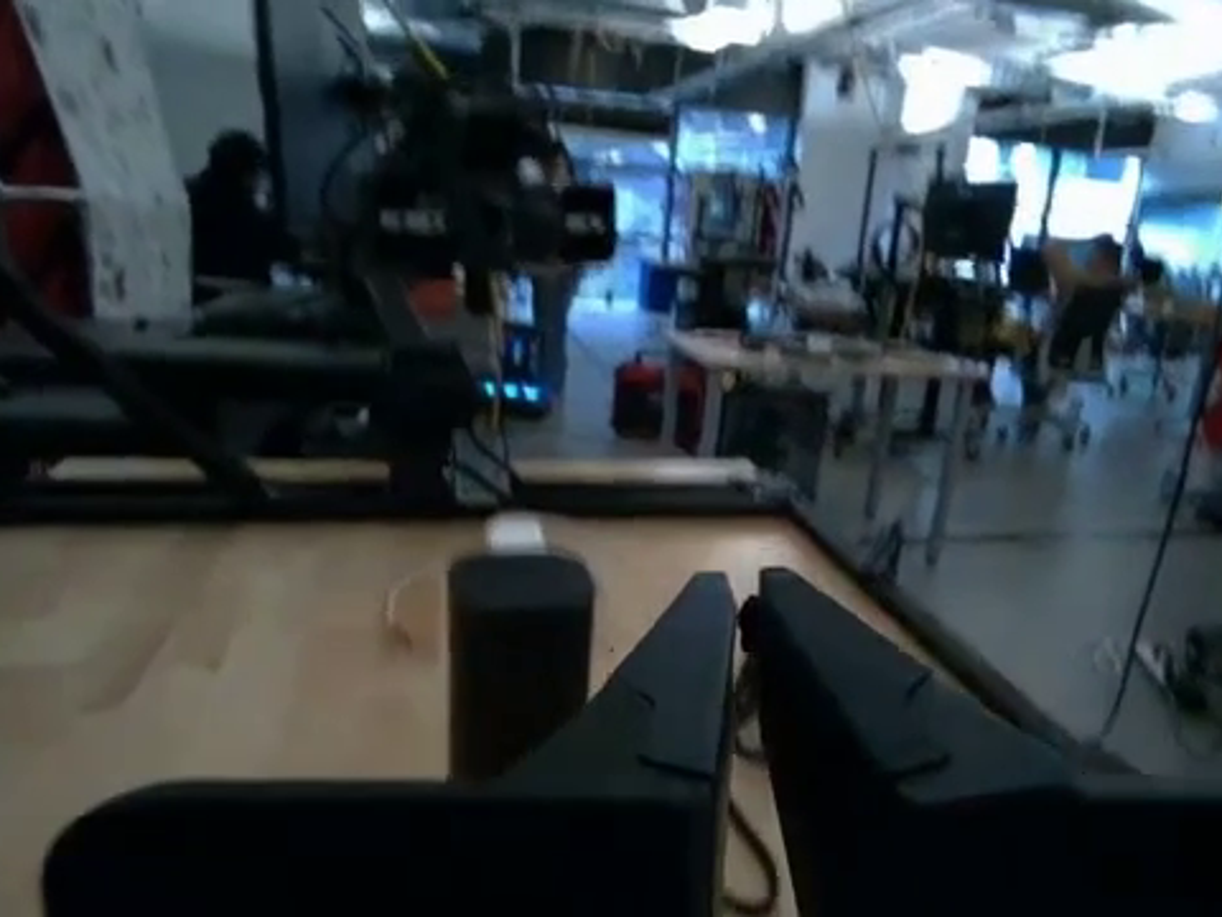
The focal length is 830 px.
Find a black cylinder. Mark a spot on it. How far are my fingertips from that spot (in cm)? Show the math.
Where the fingertips would meet: at (743, 602), depth: about 10.9 cm
Black cylinder: at (520, 594), depth: about 31.2 cm
Forward = object depth - fingertip depth = 31.2 - 10.9 = 20.3 cm
Right of the fingertips: about -6.4 cm
Down from the fingertips: about 3.2 cm
Distance = sqrt(forward^2 + right^2 + down^2) = sqrt(20.3^2 + (-6.4)^2 + 3.2^2) = 21.5 cm
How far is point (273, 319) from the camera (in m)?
1.07
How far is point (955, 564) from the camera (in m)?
3.19
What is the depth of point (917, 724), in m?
0.07
